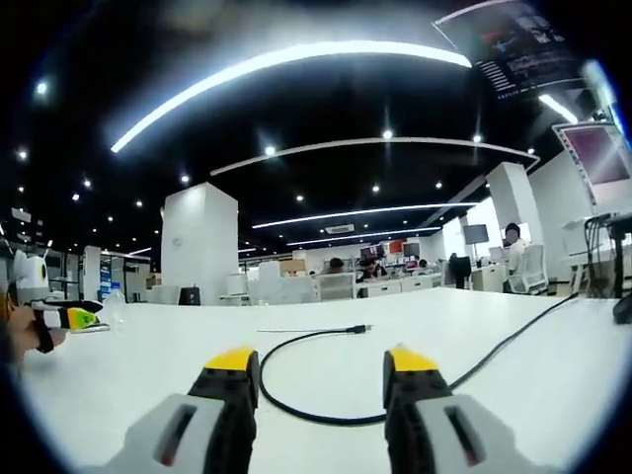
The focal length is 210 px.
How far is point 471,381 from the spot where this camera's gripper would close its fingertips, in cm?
17.4

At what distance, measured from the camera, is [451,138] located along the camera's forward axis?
2.39 m

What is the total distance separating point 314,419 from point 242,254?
5.75m

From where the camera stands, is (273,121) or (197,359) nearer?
(197,359)

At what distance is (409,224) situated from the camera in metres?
5.30

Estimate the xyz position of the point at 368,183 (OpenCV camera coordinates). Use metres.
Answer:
(1.054, -1.402, 4.202)

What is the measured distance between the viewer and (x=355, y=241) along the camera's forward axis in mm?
5450

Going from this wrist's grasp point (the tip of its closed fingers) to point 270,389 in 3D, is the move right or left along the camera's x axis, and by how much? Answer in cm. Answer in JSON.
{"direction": "left", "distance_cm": 7.1}

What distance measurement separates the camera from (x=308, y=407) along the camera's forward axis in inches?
6.57

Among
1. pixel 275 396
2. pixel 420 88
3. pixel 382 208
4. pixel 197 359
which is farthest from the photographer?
pixel 382 208

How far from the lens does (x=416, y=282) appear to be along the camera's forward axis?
2.30m

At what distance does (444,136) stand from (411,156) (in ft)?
2.58

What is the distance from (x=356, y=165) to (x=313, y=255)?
274.3 cm

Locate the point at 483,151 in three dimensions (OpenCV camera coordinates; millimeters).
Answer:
(3167, -1886, 2767)

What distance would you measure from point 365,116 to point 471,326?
2851mm

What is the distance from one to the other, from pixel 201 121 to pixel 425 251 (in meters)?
5.81

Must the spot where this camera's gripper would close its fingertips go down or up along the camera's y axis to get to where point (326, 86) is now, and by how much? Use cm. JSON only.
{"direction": "up", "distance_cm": 193.2}

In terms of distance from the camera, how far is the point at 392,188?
14.548 ft

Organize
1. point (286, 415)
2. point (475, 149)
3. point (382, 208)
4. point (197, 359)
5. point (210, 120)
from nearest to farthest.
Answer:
point (286, 415)
point (197, 359)
point (210, 120)
point (475, 149)
point (382, 208)

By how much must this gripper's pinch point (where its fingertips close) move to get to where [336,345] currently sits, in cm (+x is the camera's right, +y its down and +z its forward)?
(2.1, 12.6, 23.9)

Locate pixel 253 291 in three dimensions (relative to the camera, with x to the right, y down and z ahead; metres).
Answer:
(-0.407, 0.264, 1.233)

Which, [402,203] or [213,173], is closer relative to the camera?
[213,173]

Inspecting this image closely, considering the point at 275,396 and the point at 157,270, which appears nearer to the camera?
the point at 275,396

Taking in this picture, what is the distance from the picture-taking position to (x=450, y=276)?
6.879ft

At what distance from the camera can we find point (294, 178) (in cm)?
387.4

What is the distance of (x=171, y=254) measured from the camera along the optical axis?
106.92 inches

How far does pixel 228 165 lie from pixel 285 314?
2863mm
